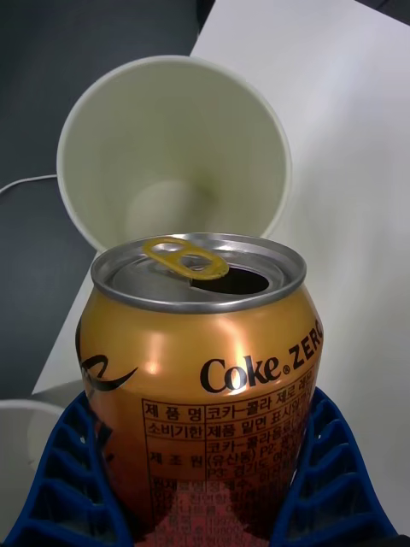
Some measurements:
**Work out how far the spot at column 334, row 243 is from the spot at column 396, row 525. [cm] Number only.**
44.3

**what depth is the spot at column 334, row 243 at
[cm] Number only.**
56.1

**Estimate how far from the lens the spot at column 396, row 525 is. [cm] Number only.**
50.6

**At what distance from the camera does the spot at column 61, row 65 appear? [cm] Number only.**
132.6

